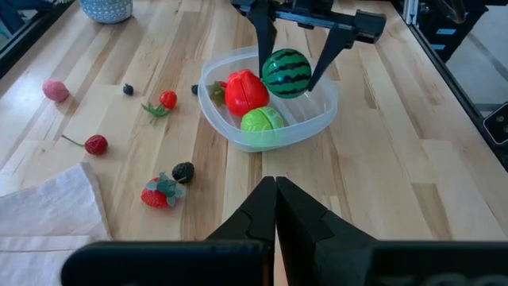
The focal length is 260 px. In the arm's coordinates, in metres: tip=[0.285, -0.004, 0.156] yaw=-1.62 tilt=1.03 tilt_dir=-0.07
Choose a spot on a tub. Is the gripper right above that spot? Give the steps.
Tub: at (317, 118)
Where the gripper would land: (262, 280)
Gap right in the picture ≈ 0.068 m
Gap up in the picture ≈ 0.168 m
Picture right, in the arm's axes = (cos(yaw), sin(yaw)) = (cos(-1.62), sin(-1.62)) = (-0.049, -0.999)
Picture up, in the arm's axes = (-sin(yaw), cos(yaw)) = (0.999, -0.049)
Move = gap right × picture right + gap up × picture up = 0.068 × (-0.049, -0.999) + 0.168 × (0.999, -0.049) = (0.165, -0.076) m
Goal = tip + move = (0.285, -0.004) + (0.165, -0.076) = (0.450, -0.080) m
Length of the move = √(0.165² + (-0.076)²) = 0.182 m
Lined up (within 0.02 m)? 0.182 ≥ 0.02, so no
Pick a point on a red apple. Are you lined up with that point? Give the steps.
Red apple: at (244, 91)
Where the gripper would land: (262, 280)
Gap right in the picture ≈ -0.020 m
Gap up in the picture ≈ 0.202 m
Picture right, in the arm's axes = (cos(yaw), sin(yaw)) = (cos(-1.62), sin(-1.62)) = (-0.049, -0.999)
Picture up, in the arm's axes = (-sin(yaw), cos(yaw)) = (0.999, -0.049)
Move = gap right × picture right + gap up × picture up = -0.020 × (-0.049, -0.999) + 0.202 × (0.999, -0.049) = (0.203, 0.010) m
Goal = tip + move = (0.285, -0.004) + (0.203, 0.010) = (0.488, 0.006) m
Length of the move = √(0.203² + 0.010²) = 0.203 m
Lined up (within 0.02 m)? 0.203 ≥ 0.02, so no
